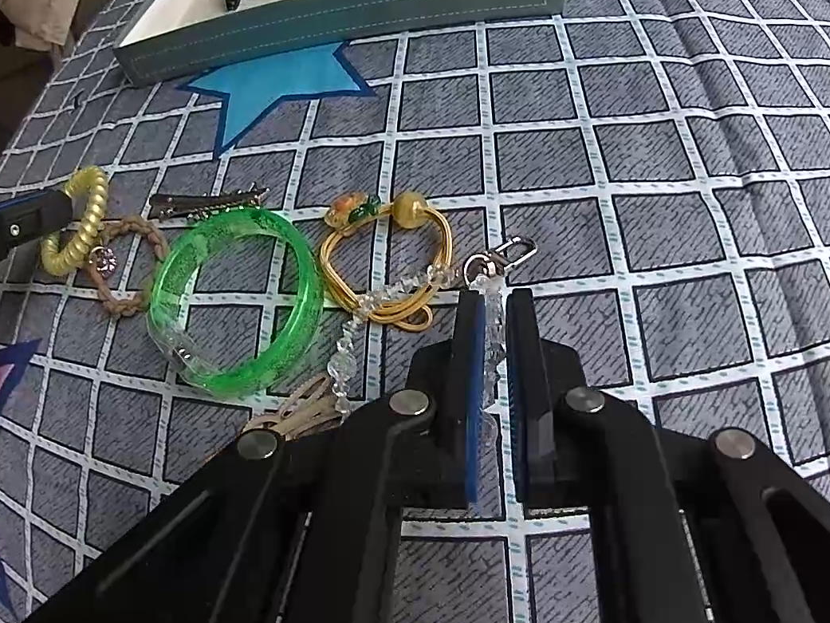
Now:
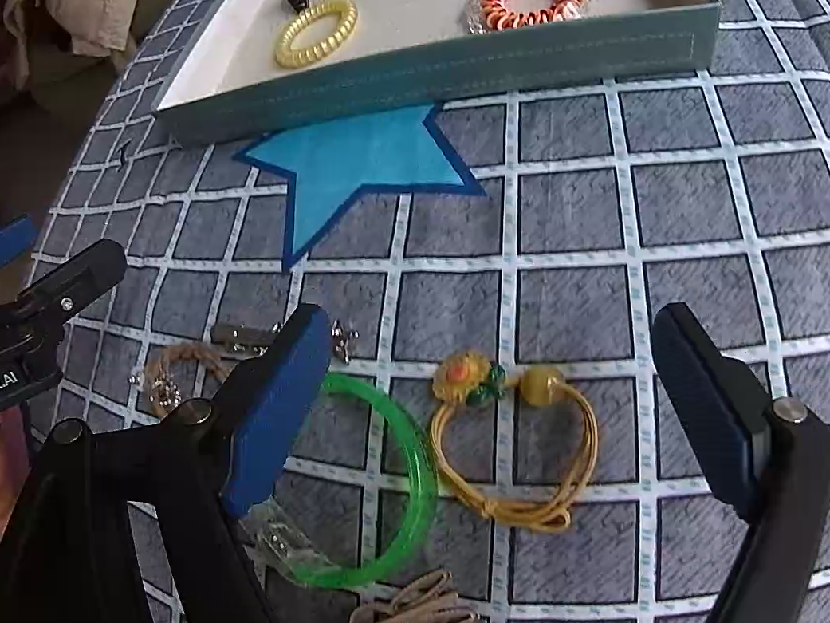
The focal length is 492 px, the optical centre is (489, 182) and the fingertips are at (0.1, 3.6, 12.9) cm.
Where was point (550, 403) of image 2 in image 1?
[415, 224]
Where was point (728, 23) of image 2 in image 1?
out of view
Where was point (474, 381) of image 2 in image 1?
[356, 205]
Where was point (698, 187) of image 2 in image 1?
[543, 86]
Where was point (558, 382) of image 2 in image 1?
[422, 206]
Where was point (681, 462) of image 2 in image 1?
[526, 271]
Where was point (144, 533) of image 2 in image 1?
[66, 394]
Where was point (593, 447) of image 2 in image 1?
[447, 249]
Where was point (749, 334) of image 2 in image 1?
[581, 177]
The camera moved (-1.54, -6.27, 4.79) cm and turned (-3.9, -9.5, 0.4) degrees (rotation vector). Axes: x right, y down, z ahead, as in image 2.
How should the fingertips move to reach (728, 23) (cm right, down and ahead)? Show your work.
Same point in image 1: out of view, so can't triangulate
Estimated depth ≈ 21.4 cm
Right of the camera ≈ 11.9 cm
Down from the camera ≈ -7.9 cm
From the fingertips = (right, down, depth) − fingertips = (11.9, -7.9, 21.4) − (0.1, 3.6, 12.9) = (11.8, -11.5, 8.5) cm
Between the fingers? no
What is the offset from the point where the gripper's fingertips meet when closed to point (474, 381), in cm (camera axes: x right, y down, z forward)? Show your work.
Same point in image 1: (356, 205)
Lens distortion: small
With the camera's turn undone = (356, 205) rotated by (3.9, 9.5, -0.4) degrees = (441, 172)
Disparity in y = 172 − 381 = -209 px
Pixels from centre = 172 − 182 = -10 px
Depth = (focal length × move down − pixels from centre × move ahead) ÷ disparity = (492 × (-6.27) − (-10) × 4.79) ÷ (-209) = (-3084.84 − (-47.9)) ÷ (-209) = -3036.94 ÷ (-209) = 14.5 cm
Right of the camera ≈ -0.5 cm
Down from the camera ≈ 6.2 cm
From the fingertips = (right, down, depth) − fingertips = (-0.5, 6.2, 14.5) − (0.1, 3.6, 12.9) = (-0.6, 2.6, 1.6) cm
Between the fingers? no
